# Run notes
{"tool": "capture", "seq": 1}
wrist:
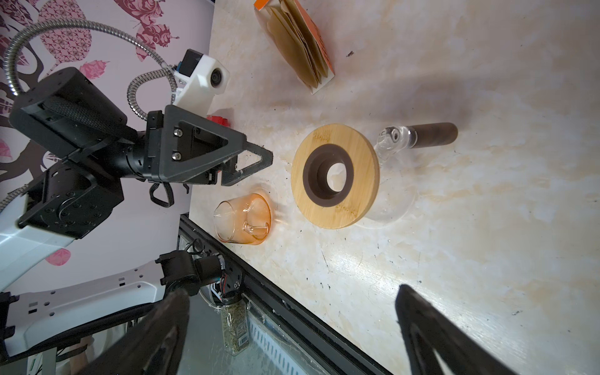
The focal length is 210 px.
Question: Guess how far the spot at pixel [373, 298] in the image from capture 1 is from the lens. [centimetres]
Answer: 29.5 cm

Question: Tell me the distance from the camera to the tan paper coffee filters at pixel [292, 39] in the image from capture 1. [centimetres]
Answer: 33.2 cm

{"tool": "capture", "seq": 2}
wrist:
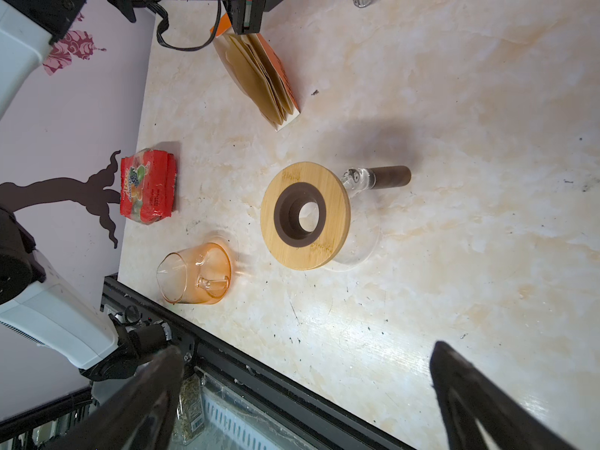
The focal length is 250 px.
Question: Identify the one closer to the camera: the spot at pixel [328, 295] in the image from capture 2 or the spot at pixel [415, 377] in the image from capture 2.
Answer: The spot at pixel [415, 377] in the image from capture 2

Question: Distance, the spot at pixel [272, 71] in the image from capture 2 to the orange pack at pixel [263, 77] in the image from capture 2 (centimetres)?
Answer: 1.7 cm

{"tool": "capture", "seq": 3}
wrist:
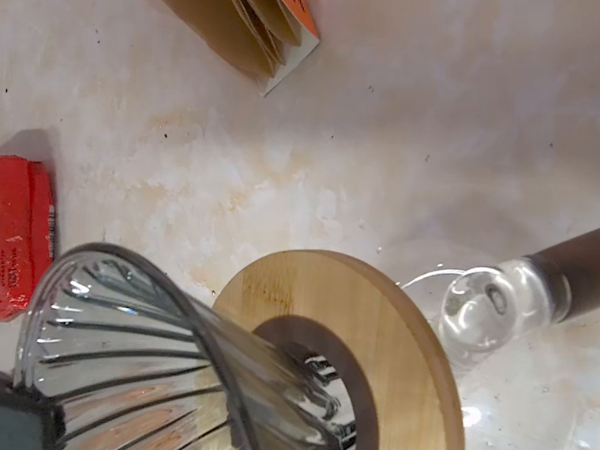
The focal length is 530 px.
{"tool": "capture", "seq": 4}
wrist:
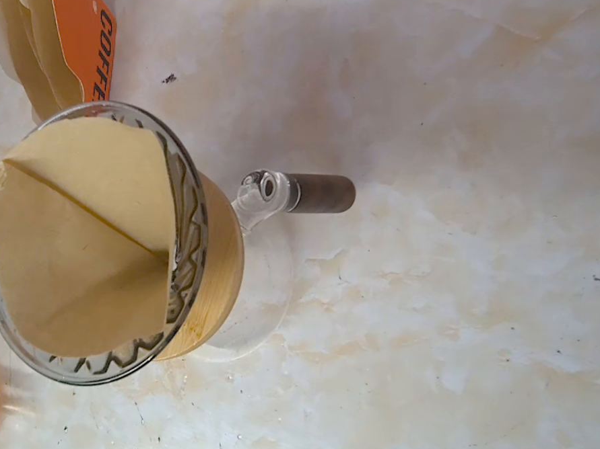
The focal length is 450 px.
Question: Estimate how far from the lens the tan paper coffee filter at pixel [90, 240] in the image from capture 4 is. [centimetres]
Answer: 20.5 cm

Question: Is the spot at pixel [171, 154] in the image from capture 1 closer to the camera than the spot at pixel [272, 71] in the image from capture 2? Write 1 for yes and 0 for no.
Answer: 1

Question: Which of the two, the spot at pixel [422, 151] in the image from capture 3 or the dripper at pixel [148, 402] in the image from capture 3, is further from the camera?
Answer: The spot at pixel [422, 151] in the image from capture 3

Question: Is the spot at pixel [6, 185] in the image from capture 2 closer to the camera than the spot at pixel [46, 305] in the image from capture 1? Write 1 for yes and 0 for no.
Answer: 0

